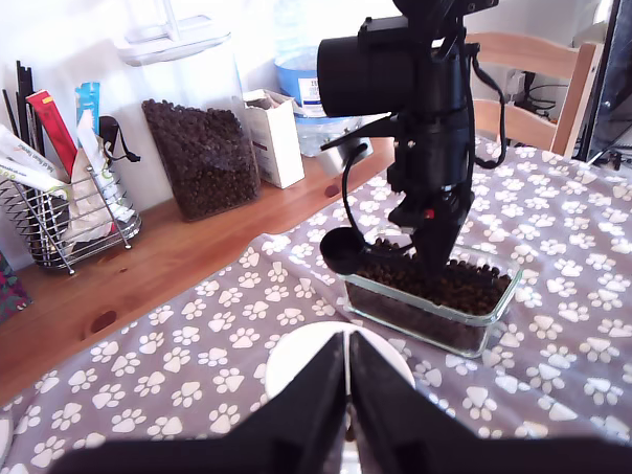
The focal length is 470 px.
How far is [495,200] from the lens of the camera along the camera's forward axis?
720mm

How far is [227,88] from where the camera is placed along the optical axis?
750 millimetres

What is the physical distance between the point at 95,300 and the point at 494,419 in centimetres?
52.0

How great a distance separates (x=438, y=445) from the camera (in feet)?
0.185

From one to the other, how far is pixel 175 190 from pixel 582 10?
60.48 inches

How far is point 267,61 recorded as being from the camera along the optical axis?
88.4 centimetres

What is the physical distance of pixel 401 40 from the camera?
0.343 m

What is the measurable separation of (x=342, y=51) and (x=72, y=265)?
56.6cm

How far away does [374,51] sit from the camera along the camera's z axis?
350 mm

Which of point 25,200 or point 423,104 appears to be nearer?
point 423,104

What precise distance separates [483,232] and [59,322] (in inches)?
22.89

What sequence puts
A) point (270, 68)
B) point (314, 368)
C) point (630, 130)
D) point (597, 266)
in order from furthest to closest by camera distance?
point (630, 130)
point (270, 68)
point (597, 266)
point (314, 368)

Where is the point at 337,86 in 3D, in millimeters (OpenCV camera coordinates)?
(16, -114, 359)

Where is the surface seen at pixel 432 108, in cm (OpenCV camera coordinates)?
(8.7, -9.6, 35.2)

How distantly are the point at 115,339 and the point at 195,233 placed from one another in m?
0.226

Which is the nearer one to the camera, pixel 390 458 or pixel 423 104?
pixel 390 458

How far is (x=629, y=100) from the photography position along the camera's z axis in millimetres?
1629

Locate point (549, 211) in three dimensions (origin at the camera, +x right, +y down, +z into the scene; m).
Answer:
(0.338, -0.036, 0.679)

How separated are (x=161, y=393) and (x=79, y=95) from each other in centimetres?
36.9

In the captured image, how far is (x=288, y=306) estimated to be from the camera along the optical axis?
0.589 m

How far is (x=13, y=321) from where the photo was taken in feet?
2.102

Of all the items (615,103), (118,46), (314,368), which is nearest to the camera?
(314,368)

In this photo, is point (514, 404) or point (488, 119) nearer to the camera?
point (514, 404)
